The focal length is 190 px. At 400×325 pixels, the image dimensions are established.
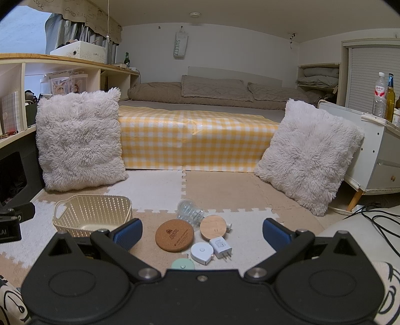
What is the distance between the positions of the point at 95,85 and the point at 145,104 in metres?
0.687

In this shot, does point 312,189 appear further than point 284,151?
No

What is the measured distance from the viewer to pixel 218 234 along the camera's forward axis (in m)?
0.443

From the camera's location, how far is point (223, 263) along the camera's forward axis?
387 mm

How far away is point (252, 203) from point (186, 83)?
160.2cm

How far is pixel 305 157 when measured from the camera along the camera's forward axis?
1.911ft

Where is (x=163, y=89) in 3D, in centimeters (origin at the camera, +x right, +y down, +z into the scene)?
(-40.7, -84.9, 171.3)

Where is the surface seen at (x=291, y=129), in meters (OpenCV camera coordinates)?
(0.339, -0.171, 0.650)

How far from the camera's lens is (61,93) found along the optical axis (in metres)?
0.707

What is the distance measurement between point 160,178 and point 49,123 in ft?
1.651

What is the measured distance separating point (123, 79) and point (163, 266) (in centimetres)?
180.1

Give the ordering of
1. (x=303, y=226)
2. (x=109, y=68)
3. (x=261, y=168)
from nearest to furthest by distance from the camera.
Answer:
1. (x=303, y=226)
2. (x=261, y=168)
3. (x=109, y=68)

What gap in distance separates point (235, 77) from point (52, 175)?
2.085 m

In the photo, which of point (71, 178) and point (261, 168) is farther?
point (261, 168)

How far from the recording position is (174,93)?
1.704 m

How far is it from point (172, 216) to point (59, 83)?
35.98 inches

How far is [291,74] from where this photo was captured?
1985mm

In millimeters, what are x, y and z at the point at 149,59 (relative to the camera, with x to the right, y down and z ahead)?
(-624, -1318, 1793)

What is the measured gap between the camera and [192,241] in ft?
1.462

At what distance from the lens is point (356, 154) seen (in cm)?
52.3

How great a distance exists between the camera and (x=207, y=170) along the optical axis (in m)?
0.832

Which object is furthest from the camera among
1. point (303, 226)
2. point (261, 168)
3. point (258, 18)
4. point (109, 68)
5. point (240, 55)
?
point (240, 55)

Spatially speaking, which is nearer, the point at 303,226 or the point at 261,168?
the point at 303,226
